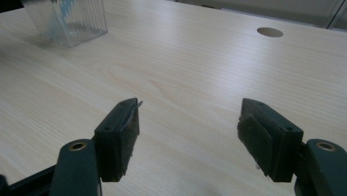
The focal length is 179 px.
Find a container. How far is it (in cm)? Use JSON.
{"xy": [67, 20], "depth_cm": 26.4}
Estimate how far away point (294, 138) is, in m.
0.07
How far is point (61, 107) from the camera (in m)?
0.19
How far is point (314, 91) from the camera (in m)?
0.22
